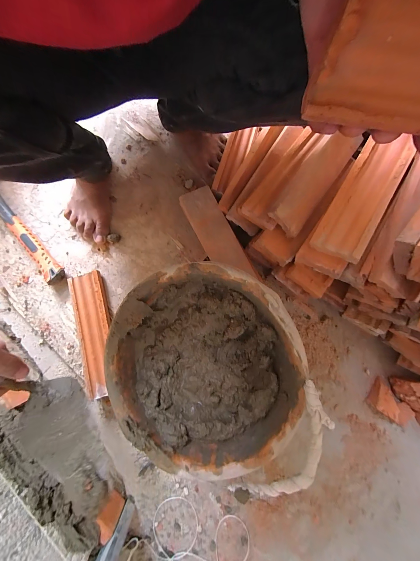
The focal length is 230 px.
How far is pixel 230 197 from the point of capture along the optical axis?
40.9 centimetres

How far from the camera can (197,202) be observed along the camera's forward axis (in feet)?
1.360

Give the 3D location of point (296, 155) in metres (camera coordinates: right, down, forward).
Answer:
(0.143, -0.213, 0.374)

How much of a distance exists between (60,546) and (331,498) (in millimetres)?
423

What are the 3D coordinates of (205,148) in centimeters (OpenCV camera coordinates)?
(-1.1, -28.3, 46.4)

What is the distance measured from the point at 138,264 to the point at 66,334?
190mm

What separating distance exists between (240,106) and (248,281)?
206 mm

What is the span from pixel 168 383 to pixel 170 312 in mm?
97

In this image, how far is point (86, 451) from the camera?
0.955 feet

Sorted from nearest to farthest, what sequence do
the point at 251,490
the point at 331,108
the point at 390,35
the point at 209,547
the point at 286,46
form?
the point at 390,35 → the point at 331,108 → the point at 286,46 → the point at 251,490 → the point at 209,547

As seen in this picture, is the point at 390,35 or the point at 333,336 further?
the point at 333,336

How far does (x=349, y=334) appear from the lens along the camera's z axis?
47.2cm

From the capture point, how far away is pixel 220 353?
35.2 centimetres

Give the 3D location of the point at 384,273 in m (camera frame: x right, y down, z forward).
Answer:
(0.213, -0.012, 0.290)

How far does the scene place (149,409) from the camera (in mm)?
303

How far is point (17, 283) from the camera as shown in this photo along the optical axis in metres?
0.443

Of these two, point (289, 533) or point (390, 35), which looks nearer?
point (390, 35)

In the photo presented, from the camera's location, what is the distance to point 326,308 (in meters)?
0.479

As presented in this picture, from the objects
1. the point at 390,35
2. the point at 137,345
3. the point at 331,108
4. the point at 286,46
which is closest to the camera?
the point at 390,35

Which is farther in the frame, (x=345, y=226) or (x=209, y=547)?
(x=209, y=547)

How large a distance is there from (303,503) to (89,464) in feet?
1.237

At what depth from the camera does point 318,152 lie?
346mm

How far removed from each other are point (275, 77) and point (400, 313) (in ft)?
1.170
